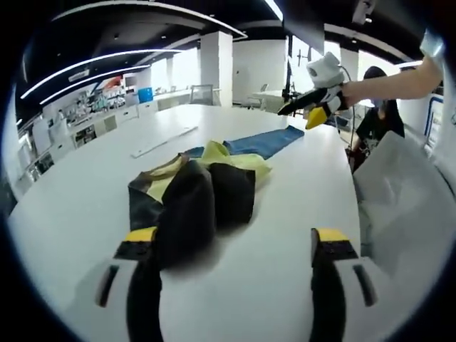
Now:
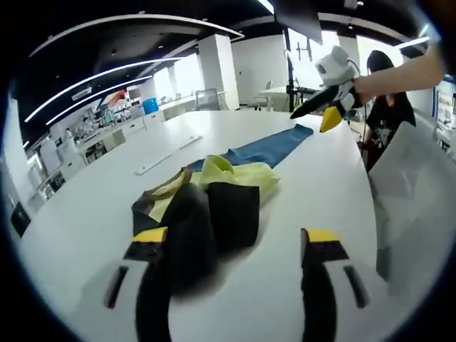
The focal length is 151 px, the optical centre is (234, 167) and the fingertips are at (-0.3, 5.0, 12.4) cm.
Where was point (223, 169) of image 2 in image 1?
[222, 153]
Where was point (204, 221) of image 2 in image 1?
[205, 196]
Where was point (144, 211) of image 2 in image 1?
[142, 189]
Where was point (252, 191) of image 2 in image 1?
[249, 175]
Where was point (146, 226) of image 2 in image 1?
[143, 203]
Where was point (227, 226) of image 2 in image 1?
[226, 202]
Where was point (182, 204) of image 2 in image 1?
[184, 180]
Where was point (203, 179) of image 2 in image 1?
[204, 160]
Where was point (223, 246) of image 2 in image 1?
[220, 222]
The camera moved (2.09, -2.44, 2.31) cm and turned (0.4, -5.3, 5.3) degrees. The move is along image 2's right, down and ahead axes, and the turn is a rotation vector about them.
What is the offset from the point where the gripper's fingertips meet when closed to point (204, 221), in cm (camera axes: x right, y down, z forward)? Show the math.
Match in image 1: (205, 196)
Lens distortion: too large to triangulate
Depth by eye ≈ 16.0 cm
Right of the camera ≈ -3.4 cm
Down from the camera ≈ 6.1 cm
Offset = (right, down, depth) - fingertips = (-3.4, 6.1, 16.0) - (-0.3, 5.0, 12.4) = (-3.1, 1.1, 3.6) cm
If I closed now, would that point be between the fingertips? no
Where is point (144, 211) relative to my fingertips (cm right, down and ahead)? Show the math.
Match in image 1: (142, 189)
Lens distortion: too large to triangulate
Depth by eye ≈ 25.3 cm
Right of the camera ≈ -17.8 cm
Down from the camera ≈ 8.7 cm
Offset = (right, down, depth) - fingertips = (-17.8, 8.7, 25.3) - (-0.3, 5.0, 12.4) = (-17.5, 3.7, 12.9) cm
If I closed now, would that point be between the fingertips? no
